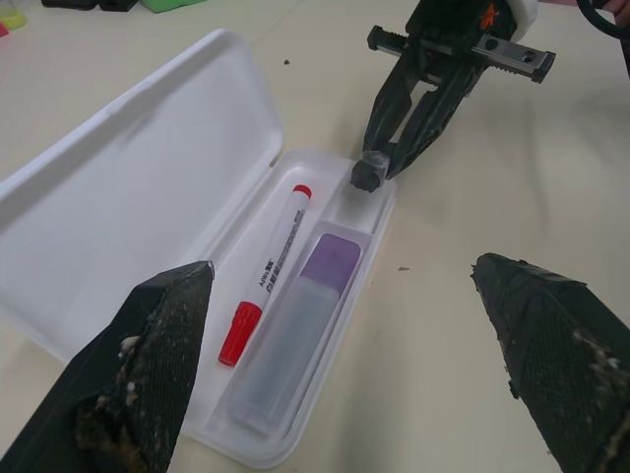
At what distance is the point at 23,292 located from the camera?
158 millimetres

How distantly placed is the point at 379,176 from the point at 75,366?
0.187 meters

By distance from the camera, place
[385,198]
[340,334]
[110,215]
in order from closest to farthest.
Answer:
[110,215], [340,334], [385,198]

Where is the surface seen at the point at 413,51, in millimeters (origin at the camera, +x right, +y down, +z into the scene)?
(60, -114, 231)

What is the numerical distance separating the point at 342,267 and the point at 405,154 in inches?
2.84

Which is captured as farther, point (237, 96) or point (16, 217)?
point (237, 96)

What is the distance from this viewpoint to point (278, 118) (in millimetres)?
281

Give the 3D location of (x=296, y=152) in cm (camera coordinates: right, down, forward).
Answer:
(-1.3, -6.9, 30.3)

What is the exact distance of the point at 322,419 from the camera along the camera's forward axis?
0.192 m

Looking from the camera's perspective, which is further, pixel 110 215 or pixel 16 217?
pixel 110 215

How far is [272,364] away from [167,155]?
123 mm

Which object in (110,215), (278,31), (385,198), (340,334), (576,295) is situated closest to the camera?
(576,295)

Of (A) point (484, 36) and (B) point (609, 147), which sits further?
(B) point (609, 147)

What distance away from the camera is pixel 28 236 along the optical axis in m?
0.158

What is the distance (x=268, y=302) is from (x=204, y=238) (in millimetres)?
56

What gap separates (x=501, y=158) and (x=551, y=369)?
0.285m

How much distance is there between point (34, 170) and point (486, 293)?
0.164 metres

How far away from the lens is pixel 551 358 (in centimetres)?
7.2

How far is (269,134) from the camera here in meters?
0.281

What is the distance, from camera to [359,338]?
22.0 centimetres

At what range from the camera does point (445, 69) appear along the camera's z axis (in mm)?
222

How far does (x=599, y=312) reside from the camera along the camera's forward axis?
2.66 inches

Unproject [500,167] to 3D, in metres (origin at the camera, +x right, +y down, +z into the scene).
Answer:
(0.150, -0.060, 0.311)
